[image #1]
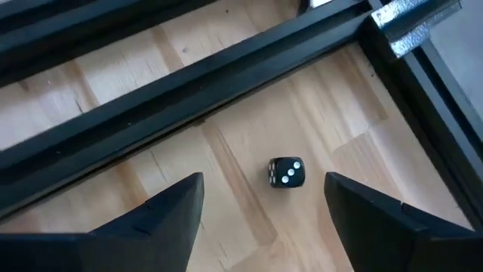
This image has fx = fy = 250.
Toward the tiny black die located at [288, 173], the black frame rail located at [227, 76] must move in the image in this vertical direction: down.
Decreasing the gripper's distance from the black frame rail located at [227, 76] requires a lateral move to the left.
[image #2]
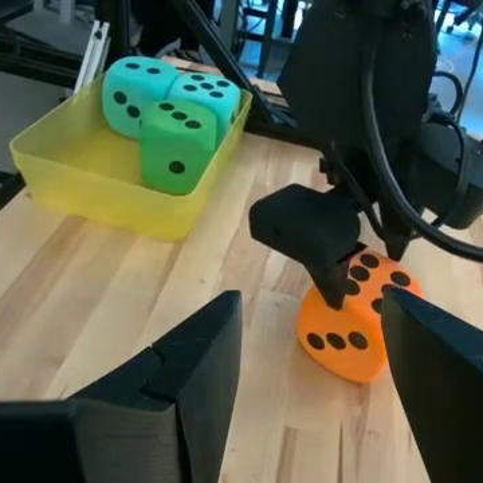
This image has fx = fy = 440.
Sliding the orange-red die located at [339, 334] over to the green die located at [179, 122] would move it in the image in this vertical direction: up.
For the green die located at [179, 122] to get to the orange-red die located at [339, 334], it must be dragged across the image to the right.
